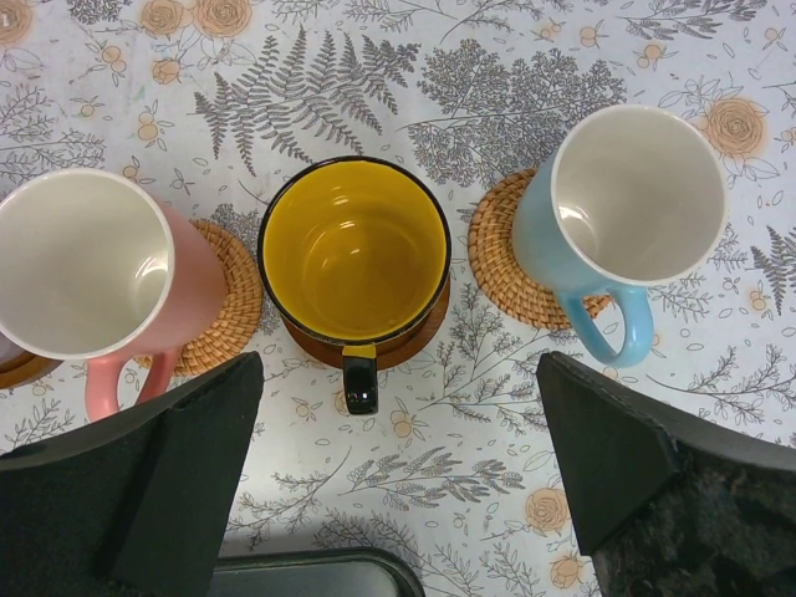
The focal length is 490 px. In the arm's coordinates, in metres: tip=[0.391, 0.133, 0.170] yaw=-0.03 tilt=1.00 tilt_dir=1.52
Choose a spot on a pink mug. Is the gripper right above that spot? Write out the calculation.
Pink mug: at (112, 280)
Spot straight below the gripper: (396, 366)
Error right in the image ≈ -0.165 m
Error up in the image ≈ 0.050 m
Image right, in the arm's axes = (cos(yaw), sin(yaw)) = (cos(-0.03), sin(-0.03)) = (1.000, -0.030)
Image up, in the arm's axes = (-sin(yaw), cos(yaw)) = (0.030, 1.000)
Move = error right · image right + error up · image up = -0.165 · (1.000, -0.030) + 0.050 · (0.030, 1.000) = (-0.164, 0.055) m
Target = tip + move = (0.391, 0.133) + (-0.164, 0.055) = (0.227, 0.188) m
Length of the move = √((-0.164)² + 0.055²) = 0.173 m
Lined up (within 0.02 m)? 0.173 ≥ 0.02, so no
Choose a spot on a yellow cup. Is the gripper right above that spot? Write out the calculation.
Yellow cup: at (355, 243)
Spot straight below the gripper: (396, 366)
Error right in the image ≈ -0.026 m
Error up in the image ≈ 0.077 m
Image right, in the arm's axes = (cos(yaw), sin(yaw)) = (cos(-0.03), sin(-0.03)) = (1.000, -0.030)
Image up, in the arm's axes = (-sin(yaw), cos(yaw)) = (0.030, 1.000)
Move = error right · image right + error up · image up = -0.026 · (1.000, -0.030) + 0.077 · (0.030, 1.000) = (-0.024, 0.078) m
Target = tip + move = (0.391, 0.133) + (-0.024, 0.078) = (0.367, 0.211) m
Length of the move = √((-0.024)² + 0.078²) = 0.082 m
Lined up (within 0.02 m)? 0.082 ≥ 0.02, so no
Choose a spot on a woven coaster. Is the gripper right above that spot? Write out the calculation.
Woven coaster: at (504, 282)
Spot straight below the gripper: (396, 366)
Error right in the image ≈ 0.069 m
Error up in the image ≈ 0.053 m
Image right, in the arm's axes = (cos(yaw), sin(yaw)) = (cos(-0.03), sin(-0.03)) = (1.000, -0.030)
Image up, in the arm's axes = (-sin(yaw), cos(yaw)) = (0.030, 1.000)
Move = error right · image right + error up · image up = 0.069 · (1.000, -0.030) + 0.053 · (0.030, 1.000) = (0.071, 0.051) m
Target = tip + move = (0.391, 0.133) + (0.071, 0.051) = (0.462, 0.184) m
Length of the move = √(0.071² + 0.051²) = 0.087 m
Lined up (within 0.02 m)? 0.087 ≥ 0.02, so no
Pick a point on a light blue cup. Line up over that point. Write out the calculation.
Light blue cup: at (623, 212)
Spot straight below the gripper: (396, 366)
Error right in the image ≈ 0.130 m
Error up in the image ≈ 0.087 m
Image right, in the arm's axes = (cos(yaw), sin(yaw)) = (cos(-0.03), sin(-0.03)) = (1.000, -0.030)
Image up, in the arm's axes = (-sin(yaw), cos(yaw)) = (0.030, 1.000)
Move = error right · image right + error up · image up = 0.130 · (1.000, -0.030) + 0.087 · (0.030, 1.000) = (0.133, 0.083) m
Target = tip + move = (0.391, 0.133) + (0.133, 0.083) = (0.524, 0.216) m
Length of the move = √(0.133² + 0.083²) = 0.157 m
Lined up before moving (within 0.02 m)? 0.157 ≥ 0.02, so no
